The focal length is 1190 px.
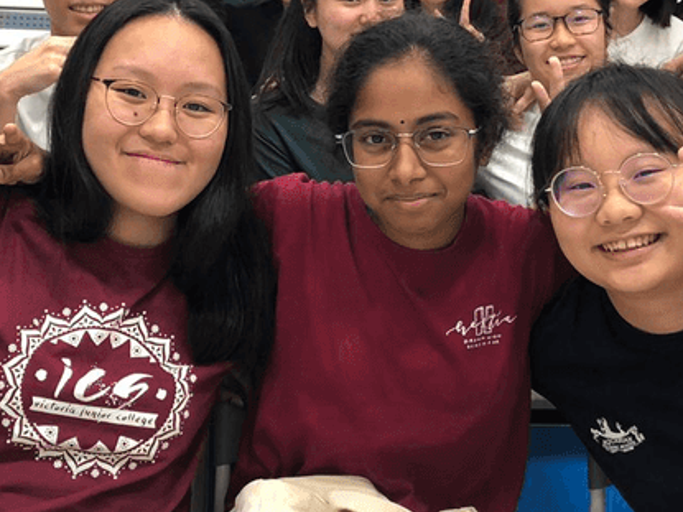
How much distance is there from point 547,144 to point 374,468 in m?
0.50

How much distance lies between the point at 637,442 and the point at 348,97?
63 cm

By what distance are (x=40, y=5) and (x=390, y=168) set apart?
439 cm

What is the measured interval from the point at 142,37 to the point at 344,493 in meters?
0.65

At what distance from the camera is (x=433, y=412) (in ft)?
5.47

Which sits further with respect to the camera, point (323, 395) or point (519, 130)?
point (519, 130)

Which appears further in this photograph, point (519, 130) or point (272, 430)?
point (519, 130)

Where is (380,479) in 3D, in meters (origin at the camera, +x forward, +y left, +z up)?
(1.67, -0.05, -0.31)

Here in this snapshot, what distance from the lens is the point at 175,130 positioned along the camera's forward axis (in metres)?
1.56

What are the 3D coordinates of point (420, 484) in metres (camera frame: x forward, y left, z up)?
(1.70, -0.11, -0.32)

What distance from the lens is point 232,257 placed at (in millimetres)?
1641

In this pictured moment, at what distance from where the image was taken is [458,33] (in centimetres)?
178

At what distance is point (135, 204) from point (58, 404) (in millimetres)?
275

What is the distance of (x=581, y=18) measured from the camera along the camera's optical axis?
2620 millimetres

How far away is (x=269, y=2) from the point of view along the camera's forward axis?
4.24 m

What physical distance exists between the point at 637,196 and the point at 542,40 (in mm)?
1238

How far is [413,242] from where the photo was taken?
173 centimetres

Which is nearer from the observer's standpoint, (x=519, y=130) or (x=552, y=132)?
(x=552, y=132)

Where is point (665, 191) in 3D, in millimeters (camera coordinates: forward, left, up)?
(1476, -399, 80)

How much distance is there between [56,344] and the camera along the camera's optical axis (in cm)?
155

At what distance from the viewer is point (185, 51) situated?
5.17 ft
